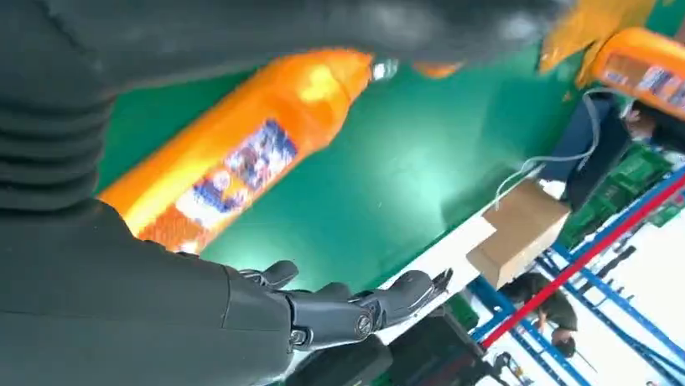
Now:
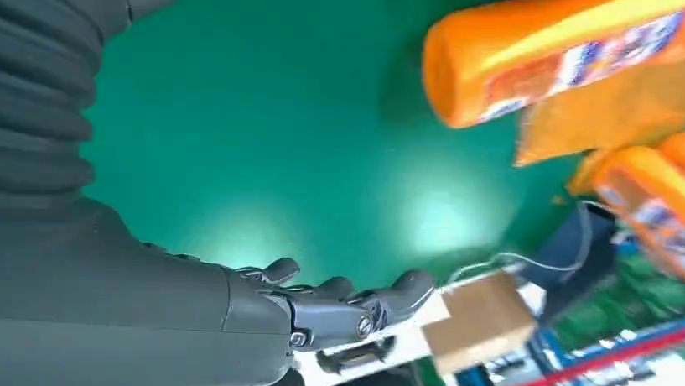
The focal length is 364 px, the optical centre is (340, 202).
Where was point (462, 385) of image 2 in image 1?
[491, 308]
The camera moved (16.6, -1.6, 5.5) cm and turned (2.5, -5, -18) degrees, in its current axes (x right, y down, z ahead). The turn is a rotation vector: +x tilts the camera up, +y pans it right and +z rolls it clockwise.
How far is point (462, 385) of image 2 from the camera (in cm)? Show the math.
In image 1: (491, 308)
Lens distortion: small
Without the rotation = (491, 308) rotated by (-2.5, 5, 18) degrees = (486, 379)
Parallax in x = 486 − 462 = 24 px
Pixels from centre = 486 − 340 = 146 px
Depth = (focal length × move right − pixels from centre × move ahead) / parallax = (364 × 16.6 − 146 × 5.5) / 24 = (6042.4 − 803) / 24 = 5239.4 / 24 = 218.3 cm
